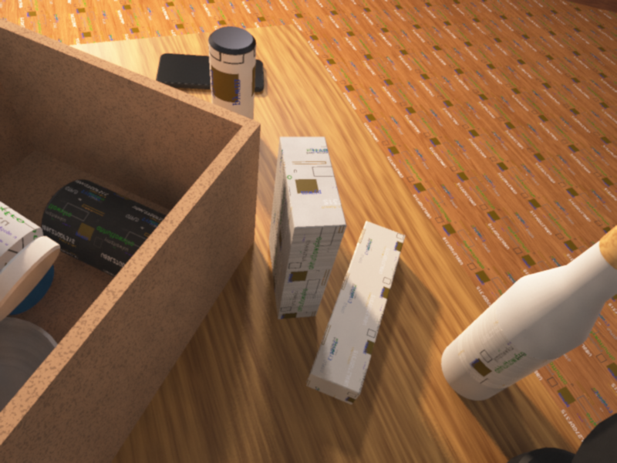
Give me the direct distance from the box seen at (304, 225) to the can seen at (233, 69). Give it in cm. Just the number.
Answer: 26.0
Depth estimate for the can seen at (233, 69), please. Give it in cm. Just the number.
Answer: 48.5
What's the camera's distance to the spot at pixel (29, 344) in cm? Just the number.
Answer: 37.0
Taking 68 cm as the threshold, is the spot at pixel (151, 227) beyond it from the camera?
Answer: Nope
What's the camera's distance to the spot at pixel (550, 304) in cm? Just the number.
Answer: 29.5
